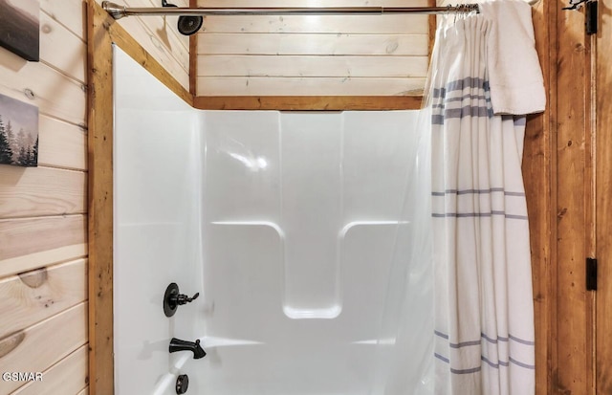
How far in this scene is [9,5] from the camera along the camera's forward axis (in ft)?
1.73

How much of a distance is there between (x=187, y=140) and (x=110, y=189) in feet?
2.08

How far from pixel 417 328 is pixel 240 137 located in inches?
48.6

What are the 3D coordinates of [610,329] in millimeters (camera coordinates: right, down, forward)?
(792, 343, 712)

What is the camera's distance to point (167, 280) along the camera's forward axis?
45.0 inches

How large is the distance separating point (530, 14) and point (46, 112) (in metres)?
1.40

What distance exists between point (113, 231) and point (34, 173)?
273mm

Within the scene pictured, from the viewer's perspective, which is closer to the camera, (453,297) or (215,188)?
(453,297)

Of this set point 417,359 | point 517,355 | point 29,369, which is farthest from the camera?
point 417,359

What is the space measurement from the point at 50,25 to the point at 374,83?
136 centimetres

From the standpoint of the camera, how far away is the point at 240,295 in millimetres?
1488

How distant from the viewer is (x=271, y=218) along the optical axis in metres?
1.51

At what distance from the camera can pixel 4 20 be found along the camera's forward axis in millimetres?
521

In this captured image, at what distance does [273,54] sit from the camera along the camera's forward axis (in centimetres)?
154

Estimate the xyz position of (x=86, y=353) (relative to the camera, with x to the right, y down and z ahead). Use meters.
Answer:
(-0.60, 0.43, 0.75)

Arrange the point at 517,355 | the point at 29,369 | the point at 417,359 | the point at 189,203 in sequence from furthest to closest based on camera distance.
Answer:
the point at 189,203
the point at 417,359
the point at 517,355
the point at 29,369

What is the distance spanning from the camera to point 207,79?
154 centimetres

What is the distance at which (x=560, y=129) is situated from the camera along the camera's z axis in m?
0.83

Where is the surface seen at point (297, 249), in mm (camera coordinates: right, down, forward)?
(-45, 284, 1506)

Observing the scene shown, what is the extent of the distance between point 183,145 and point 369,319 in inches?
52.0

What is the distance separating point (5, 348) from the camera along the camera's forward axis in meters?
0.54

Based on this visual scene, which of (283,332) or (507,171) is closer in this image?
(507,171)

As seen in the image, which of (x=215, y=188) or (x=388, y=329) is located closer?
(x=388, y=329)
